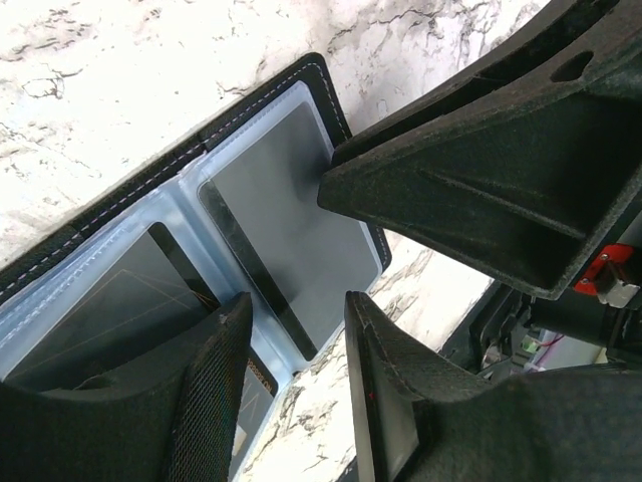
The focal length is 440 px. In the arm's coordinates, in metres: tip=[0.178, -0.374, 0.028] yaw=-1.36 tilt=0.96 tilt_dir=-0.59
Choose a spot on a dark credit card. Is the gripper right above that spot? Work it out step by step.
Dark credit card: at (90, 312)
Going straight down, the gripper lands at: (275, 291)
Offset right in the picture: about -0.063 m
Offset up in the picture: about 0.012 m (measured in the arm's xy plane; from this camera angle, the point appears below the landing spot)
Picture right, in the arm's axes = (cos(yaw), sin(yaw)) = (cos(-1.36), sin(-1.36)) = (0.209, -0.978)
Picture up, in the arm's axes = (-sin(yaw), cos(yaw)) = (0.978, 0.209)
Move = offset right * picture right + offset up * picture up = -0.063 * (0.209, -0.978) + 0.012 * (0.978, 0.209) = (-0.001, 0.064) m
Goal = tip + move = (0.178, -0.374) + (-0.001, 0.064) = (0.177, -0.310) m
Length of the move = sqrt((-0.001)^2 + 0.064^2) = 0.064 m
Lined up (within 0.02 m)? 0.064 >= 0.02, so no
